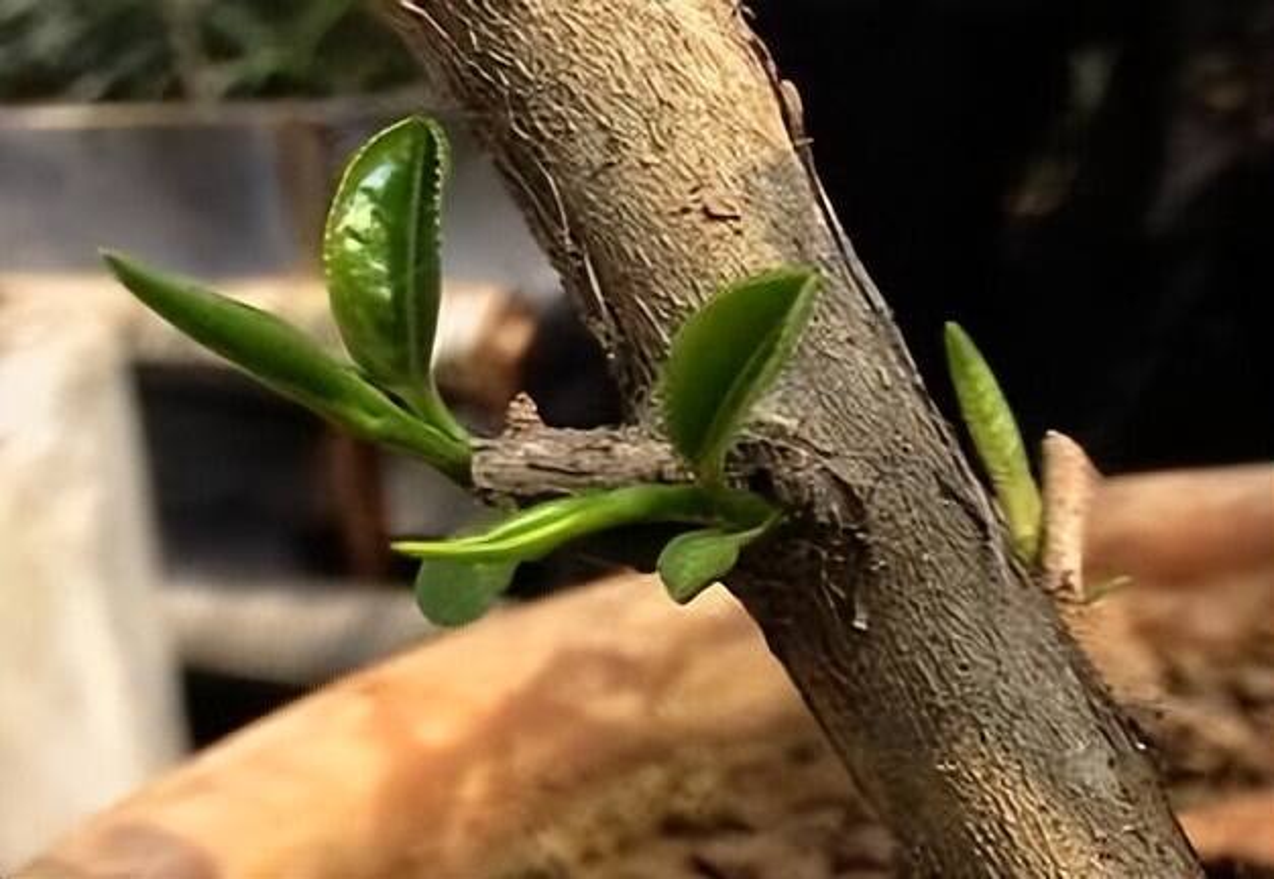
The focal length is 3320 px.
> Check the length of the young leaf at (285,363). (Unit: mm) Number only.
28
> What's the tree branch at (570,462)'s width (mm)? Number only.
4
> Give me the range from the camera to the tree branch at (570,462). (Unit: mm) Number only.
228
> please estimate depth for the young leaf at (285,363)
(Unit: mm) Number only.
223
